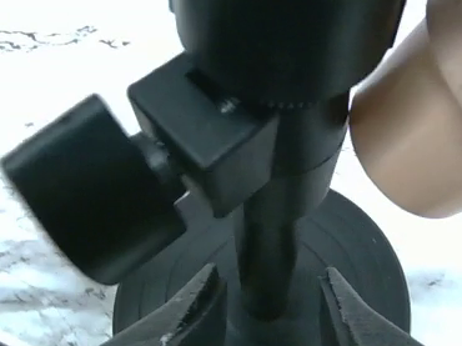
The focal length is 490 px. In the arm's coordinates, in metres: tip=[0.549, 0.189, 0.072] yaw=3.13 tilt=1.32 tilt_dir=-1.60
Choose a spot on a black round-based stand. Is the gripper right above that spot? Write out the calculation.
Black round-based stand: at (262, 325)
Going straight down, the gripper lands at: (271, 280)
Offset right in the picture: about -0.002 m
Offset up in the picture: about -0.005 m
Picture right, in the arm's axes = (cos(yaw), sin(yaw)) = (cos(3.13), sin(3.13)) = (-1.000, 0.012)
Picture up, in the arm's axes = (-sin(yaw), cos(yaw)) = (-0.012, -1.000)
Move = offset right * picture right + offset up * picture up = -0.002 * (-1.000, 0.012) + (-0.005) * (-0.012, -1.000) = (0.002, 0.005) m
Goal = tip + move = (0.549, 0.189) + (0.002, 0.005) = (0.551, 0.194) m
Distance to move = sqrt(0.002^2 + 0.005^2) = 0.005 m
Lined up (within 0.02 m)? 0.005 < 0.02, so yes
